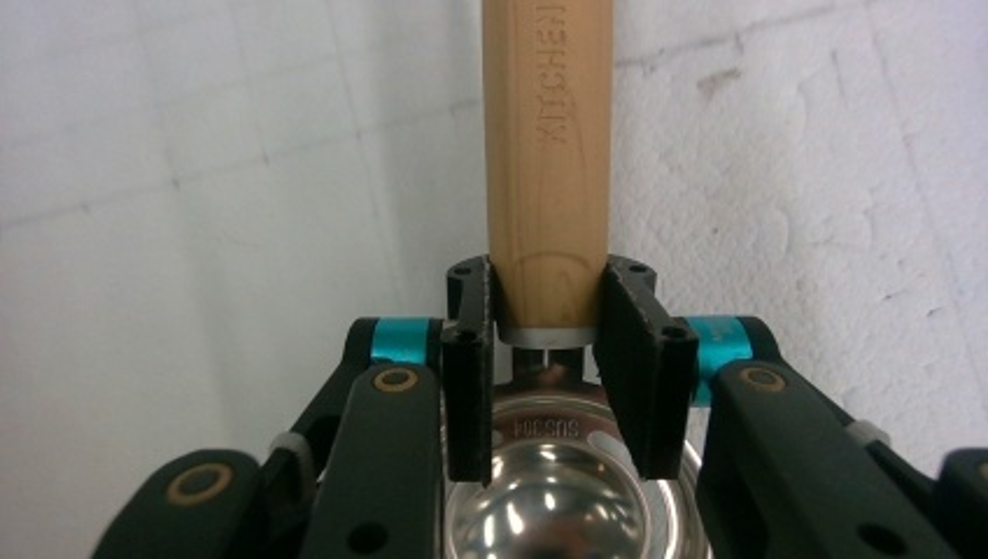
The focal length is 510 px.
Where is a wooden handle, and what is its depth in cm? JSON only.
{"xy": [546, 36], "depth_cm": 8.5}
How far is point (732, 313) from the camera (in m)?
0.119
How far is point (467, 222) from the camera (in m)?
0.122
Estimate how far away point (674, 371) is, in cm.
7.1
